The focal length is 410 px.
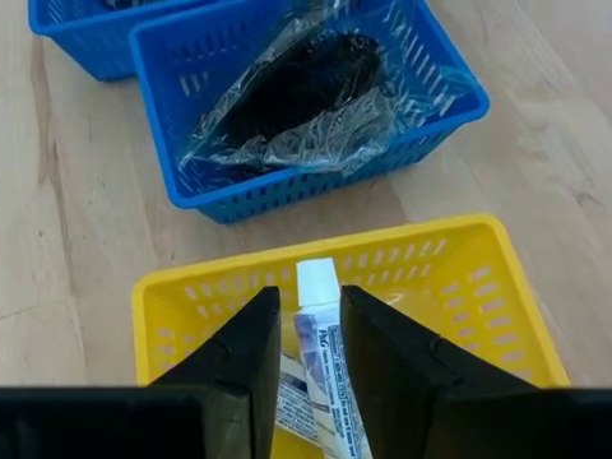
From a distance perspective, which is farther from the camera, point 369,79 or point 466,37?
point 466,37

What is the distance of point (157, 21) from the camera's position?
0.212 metres

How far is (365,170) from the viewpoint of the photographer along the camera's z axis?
0.739 feet

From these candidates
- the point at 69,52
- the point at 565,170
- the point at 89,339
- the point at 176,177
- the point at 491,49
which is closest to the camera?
the point at 176,177

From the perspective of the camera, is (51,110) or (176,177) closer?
(176,177)

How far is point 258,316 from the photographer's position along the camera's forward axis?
3.24 inches

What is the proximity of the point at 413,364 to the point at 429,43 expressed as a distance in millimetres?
193

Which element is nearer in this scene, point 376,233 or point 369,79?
point 376,233

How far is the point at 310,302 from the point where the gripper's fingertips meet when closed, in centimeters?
4.6

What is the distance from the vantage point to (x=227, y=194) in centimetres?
17.3

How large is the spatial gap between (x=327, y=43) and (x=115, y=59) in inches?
5.19

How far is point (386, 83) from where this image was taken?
195 mm

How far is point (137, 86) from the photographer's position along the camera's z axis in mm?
265

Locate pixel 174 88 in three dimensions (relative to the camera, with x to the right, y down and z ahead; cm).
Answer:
(-7.6, -8.0, 22.9)

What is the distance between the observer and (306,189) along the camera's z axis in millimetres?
215

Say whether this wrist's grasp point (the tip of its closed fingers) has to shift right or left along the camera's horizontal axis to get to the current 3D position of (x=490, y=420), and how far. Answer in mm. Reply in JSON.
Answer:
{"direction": "right", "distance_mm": 20}

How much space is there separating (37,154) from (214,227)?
0.125 metres

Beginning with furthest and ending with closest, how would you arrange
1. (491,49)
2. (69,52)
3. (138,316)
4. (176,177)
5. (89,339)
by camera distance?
(491,49), (69,52), (89,339), (176,177), (138,316)

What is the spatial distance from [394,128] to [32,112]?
9.07 inches

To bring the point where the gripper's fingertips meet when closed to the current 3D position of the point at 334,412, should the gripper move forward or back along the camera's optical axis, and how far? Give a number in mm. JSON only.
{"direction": "forward", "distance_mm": 35}

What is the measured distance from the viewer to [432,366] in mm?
65

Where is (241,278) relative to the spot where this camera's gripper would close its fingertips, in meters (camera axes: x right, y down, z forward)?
(-0.027, 0.001, 0.061)

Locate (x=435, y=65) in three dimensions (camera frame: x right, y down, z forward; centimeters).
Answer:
(6.4, -8.2, 21.2)

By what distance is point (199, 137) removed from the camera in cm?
17.8

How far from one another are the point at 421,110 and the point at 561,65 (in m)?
0.145

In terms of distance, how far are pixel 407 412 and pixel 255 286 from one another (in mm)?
118

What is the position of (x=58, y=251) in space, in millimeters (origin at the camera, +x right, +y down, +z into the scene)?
(-140, 13, 220)
